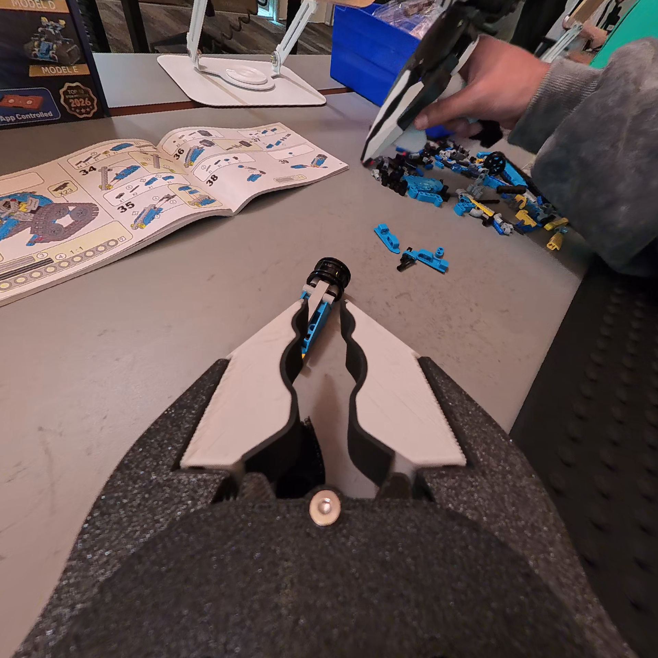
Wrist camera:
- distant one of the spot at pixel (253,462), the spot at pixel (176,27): spot at pixel (176,27)
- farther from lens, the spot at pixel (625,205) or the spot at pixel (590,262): spot at pixel (590,262)
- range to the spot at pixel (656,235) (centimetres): 27.6
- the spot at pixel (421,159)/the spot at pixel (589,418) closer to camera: spot at pixel (589,418)
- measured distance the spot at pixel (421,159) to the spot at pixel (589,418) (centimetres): 39.6
